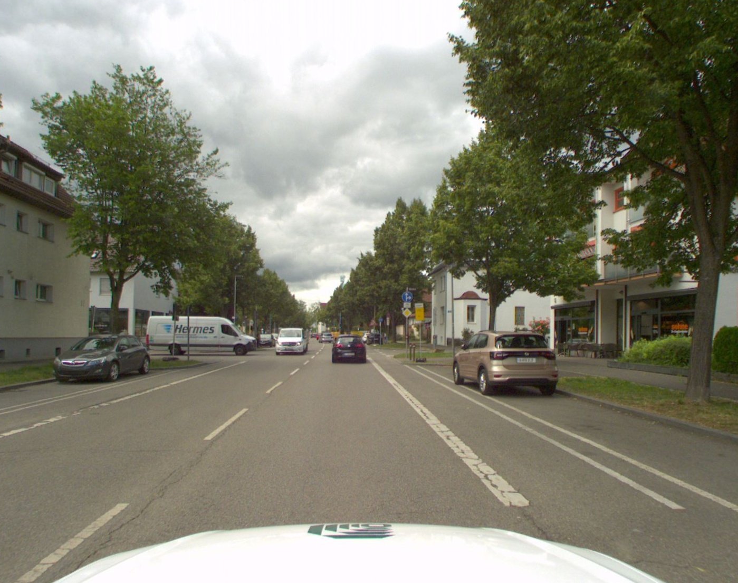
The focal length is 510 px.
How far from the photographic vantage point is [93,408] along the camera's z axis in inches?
382

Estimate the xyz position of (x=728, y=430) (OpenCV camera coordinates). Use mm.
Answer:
(5337, 2069, 7813)

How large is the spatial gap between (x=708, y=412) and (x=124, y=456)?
925 centimetres

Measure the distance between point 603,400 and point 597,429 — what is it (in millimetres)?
2960

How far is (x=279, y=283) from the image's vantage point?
72.0m

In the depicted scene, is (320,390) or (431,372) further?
(431,372)

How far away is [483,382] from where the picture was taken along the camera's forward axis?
1258 centimetres

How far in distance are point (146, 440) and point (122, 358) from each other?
10418 mm

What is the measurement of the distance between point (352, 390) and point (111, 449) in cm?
755

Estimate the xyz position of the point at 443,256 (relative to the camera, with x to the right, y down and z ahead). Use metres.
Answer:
(3.41, -1.58, 24.50)

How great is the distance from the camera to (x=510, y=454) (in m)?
6.32

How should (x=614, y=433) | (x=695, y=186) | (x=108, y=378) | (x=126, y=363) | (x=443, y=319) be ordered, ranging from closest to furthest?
(x=614, y=433) → (x=695, y=186) → (x=108, y=378) → (x=126, y=363) → (x=443, y=319)

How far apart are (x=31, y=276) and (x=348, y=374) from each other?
1507cm

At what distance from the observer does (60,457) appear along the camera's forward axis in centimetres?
588

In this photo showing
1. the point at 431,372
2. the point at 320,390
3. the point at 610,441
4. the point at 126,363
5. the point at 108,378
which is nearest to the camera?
the point at 610,441

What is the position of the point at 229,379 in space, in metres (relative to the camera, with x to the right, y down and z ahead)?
(-4.59, 2.85, 16.24)

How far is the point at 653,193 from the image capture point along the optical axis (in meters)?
12.3

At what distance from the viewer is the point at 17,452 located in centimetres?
607

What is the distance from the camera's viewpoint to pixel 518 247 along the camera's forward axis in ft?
70.3

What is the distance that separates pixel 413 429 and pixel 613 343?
21.6 meters

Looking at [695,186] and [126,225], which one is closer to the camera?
[695,186]

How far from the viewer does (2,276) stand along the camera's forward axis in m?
19.9
